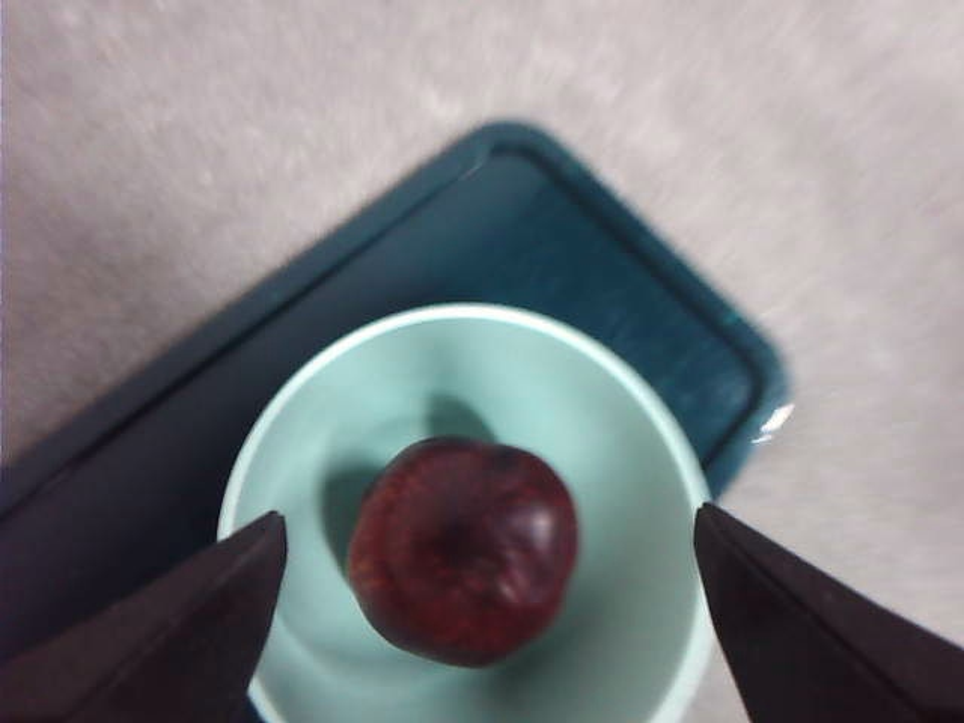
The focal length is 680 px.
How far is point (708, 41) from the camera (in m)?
0.34
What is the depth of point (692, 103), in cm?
32.0
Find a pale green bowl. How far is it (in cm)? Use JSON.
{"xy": [621, 437], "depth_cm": 20.8}
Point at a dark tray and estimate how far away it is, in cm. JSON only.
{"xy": [603, 277], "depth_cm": 27.4}
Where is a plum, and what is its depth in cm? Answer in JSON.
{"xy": [464, 550], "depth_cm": 17.5}
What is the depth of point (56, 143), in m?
0.25
